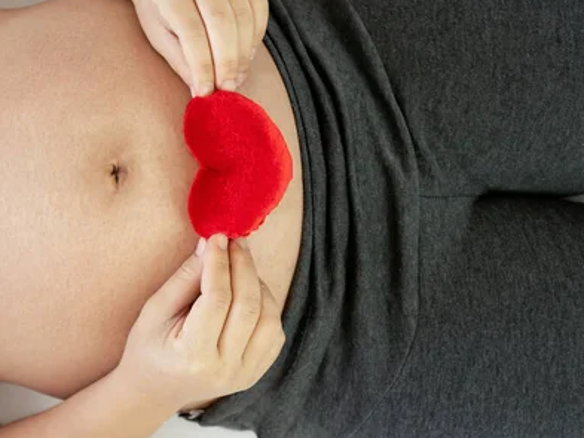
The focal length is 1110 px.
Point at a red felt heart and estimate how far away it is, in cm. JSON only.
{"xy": [234, 164], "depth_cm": 79.4}
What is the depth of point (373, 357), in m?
0.908
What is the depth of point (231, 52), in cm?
81.7
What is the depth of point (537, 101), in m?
0.924
